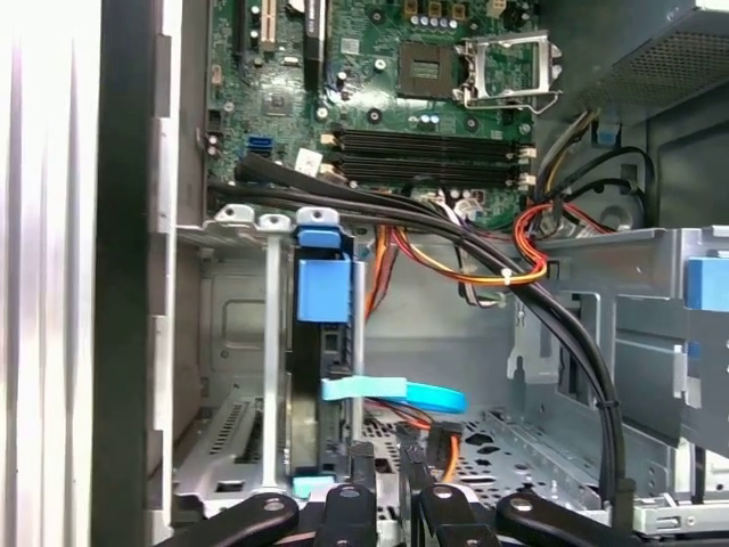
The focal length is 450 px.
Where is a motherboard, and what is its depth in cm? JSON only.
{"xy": [345, 80], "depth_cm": 33.3}
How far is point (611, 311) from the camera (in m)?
0.257
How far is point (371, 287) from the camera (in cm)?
28.6
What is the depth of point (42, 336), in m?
0.324
